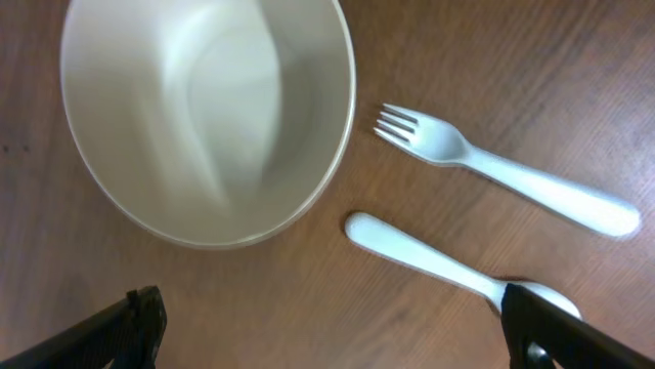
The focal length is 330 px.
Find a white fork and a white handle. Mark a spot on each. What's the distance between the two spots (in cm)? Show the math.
White fork: pixel (420, 133), depth ≈ 20.7 cm
White handle: pixel (601, 211), depth ≈ 19.2 cm
Gap in the image plane ≈ 11.3 cm
Depth gap = 20.7 - 19.2 = 1.5 cm
Straight-line distance = sqrt(gap in the image plane^2 + depth gap^2) = sqrt(11.3^2 + 1.5^2) = 11.4 cm
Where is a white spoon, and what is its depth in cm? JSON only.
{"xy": [372, 234], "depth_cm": 22.6}
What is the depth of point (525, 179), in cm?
19.7
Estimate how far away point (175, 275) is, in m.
0.275
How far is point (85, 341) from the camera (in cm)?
6.5
